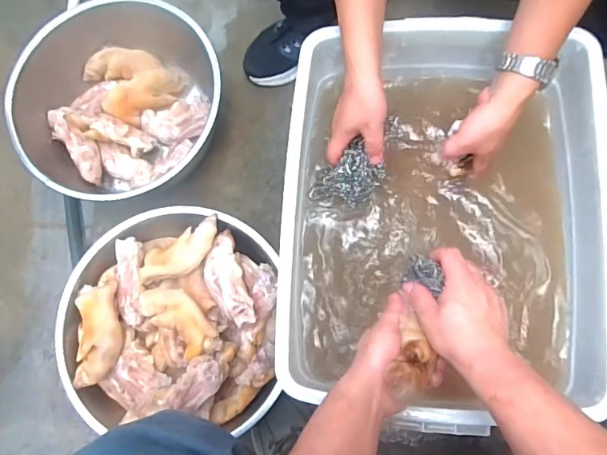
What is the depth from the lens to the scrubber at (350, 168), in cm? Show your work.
Edge pixels: (365, 148), (325, 194)
Real size across the line of sight ~ 8.6 cm
Size in the image = sqrt((365 - 325)**2 + (194 - 148)**2) = 61 px
Focal length ~ 470 px
Distance from the camera = focal length * real size / size in the image = 470 * 8.6 / 61 = 66.3 cm
